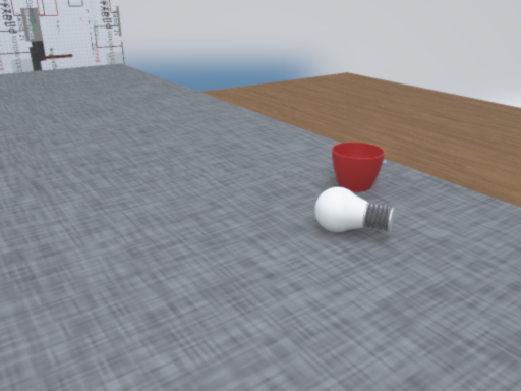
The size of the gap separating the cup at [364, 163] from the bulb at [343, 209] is 2.8 inches.
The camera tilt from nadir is 66 degrees.
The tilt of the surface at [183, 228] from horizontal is 0 degrees.
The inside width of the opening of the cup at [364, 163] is 2.4 inches.
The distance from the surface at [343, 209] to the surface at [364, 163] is 4.5 inches.
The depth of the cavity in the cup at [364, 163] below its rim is 1.7 inches.
